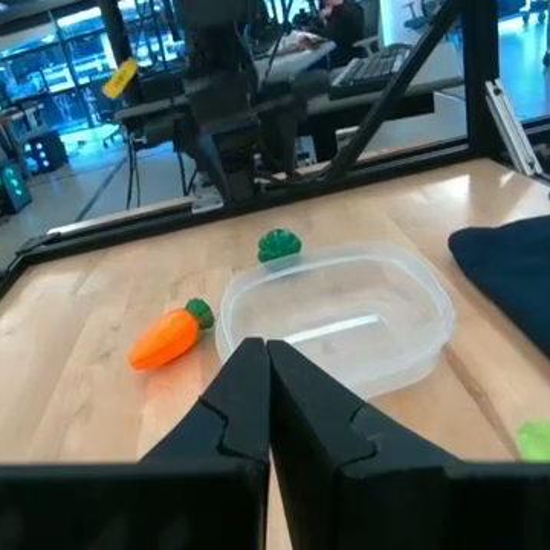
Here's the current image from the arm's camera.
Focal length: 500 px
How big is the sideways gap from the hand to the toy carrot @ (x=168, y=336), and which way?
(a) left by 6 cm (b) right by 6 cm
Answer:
a
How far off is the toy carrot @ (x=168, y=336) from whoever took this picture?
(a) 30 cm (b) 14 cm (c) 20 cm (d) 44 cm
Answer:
d
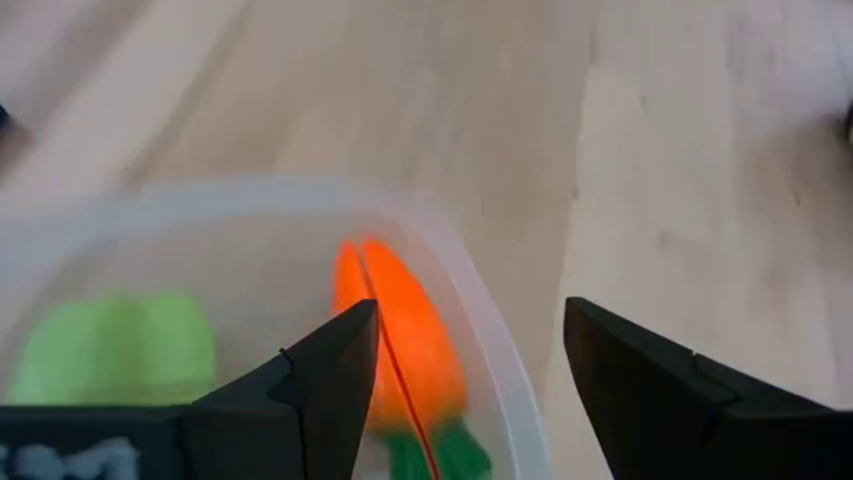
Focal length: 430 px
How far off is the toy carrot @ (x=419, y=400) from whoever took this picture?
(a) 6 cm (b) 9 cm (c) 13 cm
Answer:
c
